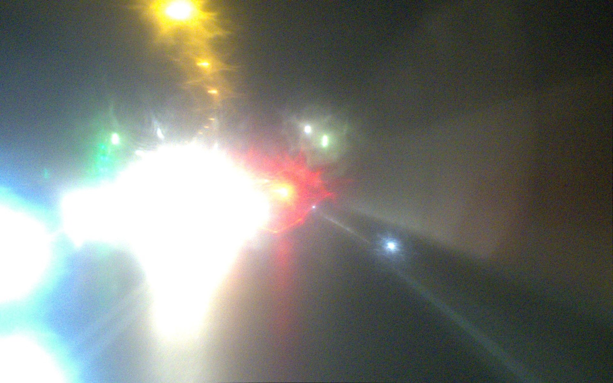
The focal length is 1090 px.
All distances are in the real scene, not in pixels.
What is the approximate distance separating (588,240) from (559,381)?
15.8ft

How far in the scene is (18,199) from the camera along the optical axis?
12612 millimetres

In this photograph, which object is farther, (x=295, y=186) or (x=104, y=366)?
(x=295, y=186)

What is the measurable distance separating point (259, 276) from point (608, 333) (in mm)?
19483

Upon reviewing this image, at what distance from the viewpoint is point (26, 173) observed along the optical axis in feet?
41.7

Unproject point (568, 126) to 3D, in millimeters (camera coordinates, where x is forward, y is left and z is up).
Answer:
(13913, -3353, 776)

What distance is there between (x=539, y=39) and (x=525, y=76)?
0.55 m

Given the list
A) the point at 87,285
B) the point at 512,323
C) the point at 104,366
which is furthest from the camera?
the point at 87,285

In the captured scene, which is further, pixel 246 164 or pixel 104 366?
pixel 246 164

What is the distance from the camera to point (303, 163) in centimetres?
2897

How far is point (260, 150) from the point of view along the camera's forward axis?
1134 inches

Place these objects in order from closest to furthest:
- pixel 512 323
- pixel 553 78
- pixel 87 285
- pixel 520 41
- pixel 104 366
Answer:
pixel 104 366 → pixel 512 323 → pixel 87 285 → pixel 553 78 → pixel 520 41

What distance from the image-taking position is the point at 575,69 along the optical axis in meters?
13.5

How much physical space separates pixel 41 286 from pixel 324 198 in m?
16.7

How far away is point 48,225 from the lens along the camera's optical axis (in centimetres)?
1275

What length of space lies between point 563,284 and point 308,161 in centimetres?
1600

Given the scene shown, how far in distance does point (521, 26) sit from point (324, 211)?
13853 mm

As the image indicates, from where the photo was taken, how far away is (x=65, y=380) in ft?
25.9

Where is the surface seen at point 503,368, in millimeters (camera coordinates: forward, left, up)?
(9116, -1659, -1494)

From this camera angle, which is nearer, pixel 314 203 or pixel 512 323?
pixel 512 323

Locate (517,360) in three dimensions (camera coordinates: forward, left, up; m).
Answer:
(9.07, -1.77, -1.42)

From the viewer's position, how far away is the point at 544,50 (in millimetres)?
14775

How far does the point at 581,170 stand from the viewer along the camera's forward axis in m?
13.1
